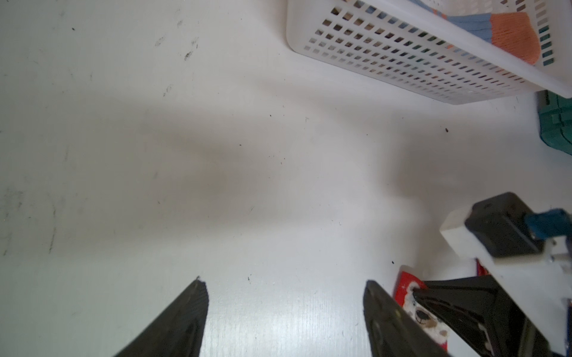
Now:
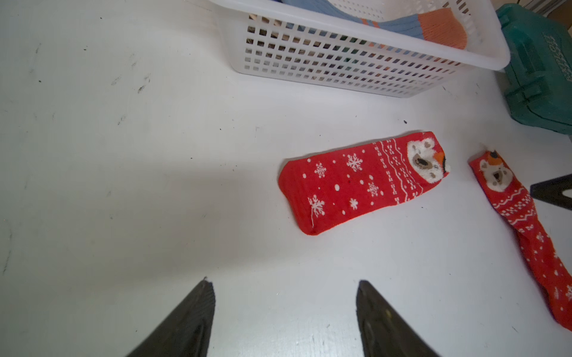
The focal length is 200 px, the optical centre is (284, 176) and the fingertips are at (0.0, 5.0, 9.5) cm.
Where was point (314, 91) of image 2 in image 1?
[366, 84]
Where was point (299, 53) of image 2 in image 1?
[369, 42]
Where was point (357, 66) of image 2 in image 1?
[418, 65]
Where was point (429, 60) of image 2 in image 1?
[497, 73]
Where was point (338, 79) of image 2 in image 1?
[396, 76]
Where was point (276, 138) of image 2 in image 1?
[324, 133]
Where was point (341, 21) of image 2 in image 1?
[424, 13]
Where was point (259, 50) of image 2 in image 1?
[329, 33]
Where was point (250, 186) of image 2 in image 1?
[293, 183]
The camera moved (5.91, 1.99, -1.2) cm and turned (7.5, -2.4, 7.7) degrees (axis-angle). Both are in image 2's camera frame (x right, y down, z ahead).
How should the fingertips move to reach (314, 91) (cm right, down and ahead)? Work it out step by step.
In image 1: (366, 84)
Lens distortion: small
With the camera's turn undone = (366, 84) rotated by (-7.5, 2.4, -7.7) degrees = (360, 103)
Parallax in x = 360 - 314 = 46 px
Pixels from centre = 360 - 284 = 76 px
Depth = (focal length × move right - pixels from centre × move ahead) / parallax = (200 × 5.91 - 76 × (-1.2)) / 46 = (1182 - (-91.2)) / 46 = 1273.2 / 46 = 27.7 cm
Right of the camera ≈ 4.1 cm
Down from the camera ≈ -11.1 cm
Offset = (right, down, depth) - fingertips = (4.1, -11.1, 27.7) - (0.0, 5.0, 9.5) = (4.1, -16.1, 18.2) cm
Would the fingertips close on that exact spot? no
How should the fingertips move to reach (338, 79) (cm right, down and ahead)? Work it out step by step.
In image 1: (396, 76)
Lens distortion: small
With the camera's turn undone = (396, 76) rotated by (-7.5, 2.4, -7.7) degrees = (388, 91)
Parallax in x = 388 - 338 = 50 px
Pixels from centre = 388 - 284 = 104 px
Depth = (focal length × move right - pixels from centre × move ahead) / parallax = (200 × 5.91 - 104 × (-1.2)) / 50 = (1182 - (-124.8)) / 50 = 1306.8 / 50 = 26.1 cm
Right of the camera ≈ 7.0 cm
Down from the camera ≈ -11.9 cm
Offset = (right, down, depth) - fingertips = (7.0, -11.9, 26.1) - (0.0, 5.0, 9.5) = (7.0, -16.9, 16.6) cm
Would the fingertips close on that exact spot? no
